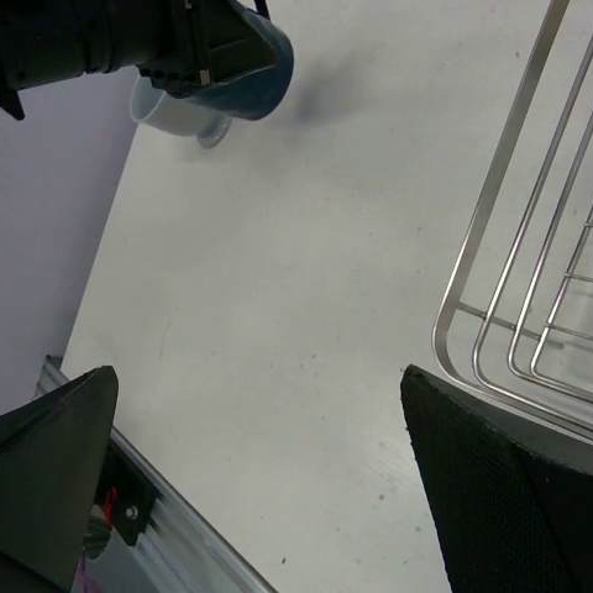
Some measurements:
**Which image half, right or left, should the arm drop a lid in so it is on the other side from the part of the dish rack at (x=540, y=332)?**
left

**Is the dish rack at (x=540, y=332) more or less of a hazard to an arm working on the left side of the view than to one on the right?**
less

